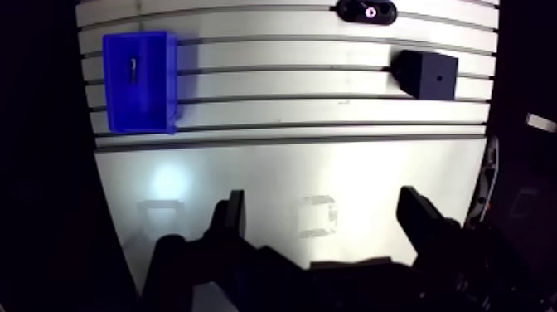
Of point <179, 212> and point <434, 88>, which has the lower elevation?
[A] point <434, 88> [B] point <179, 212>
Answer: B
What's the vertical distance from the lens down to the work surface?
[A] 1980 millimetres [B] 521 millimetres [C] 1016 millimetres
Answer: B
